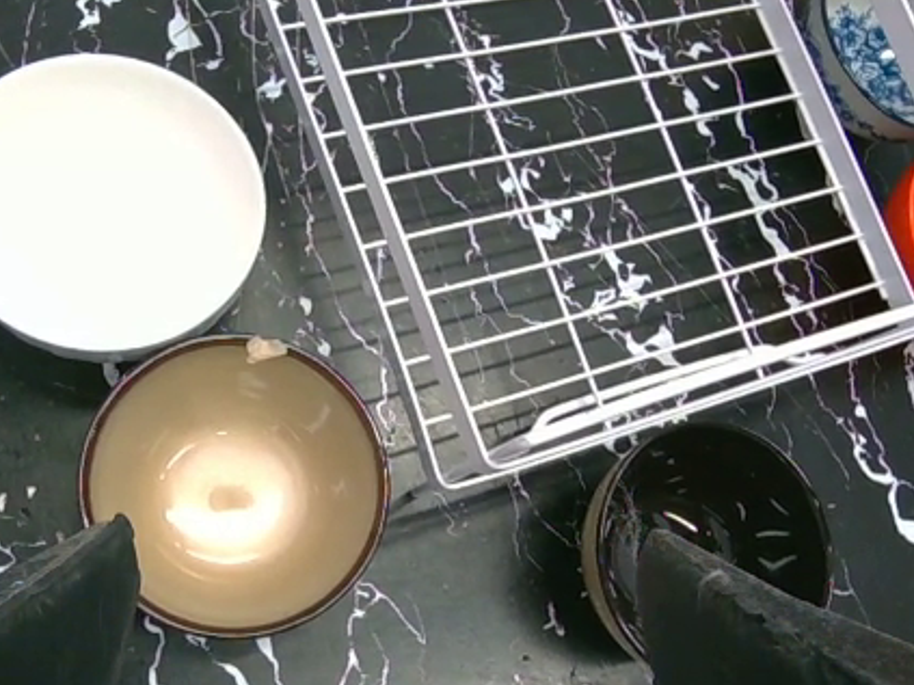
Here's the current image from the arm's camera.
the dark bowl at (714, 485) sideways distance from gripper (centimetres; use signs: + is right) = 14.9
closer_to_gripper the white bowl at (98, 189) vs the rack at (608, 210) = white bowl
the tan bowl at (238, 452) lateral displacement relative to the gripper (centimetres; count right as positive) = -6.3
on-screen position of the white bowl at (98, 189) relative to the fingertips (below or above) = above
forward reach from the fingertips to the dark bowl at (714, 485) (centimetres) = 15.2
